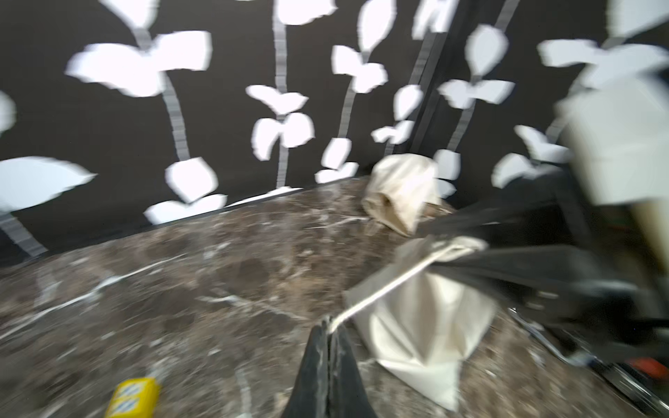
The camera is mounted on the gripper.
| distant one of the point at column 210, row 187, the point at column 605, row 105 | the point at column 210, row 187 |
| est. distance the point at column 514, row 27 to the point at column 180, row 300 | 85.1 cm |
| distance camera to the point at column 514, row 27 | 54.0 cm |
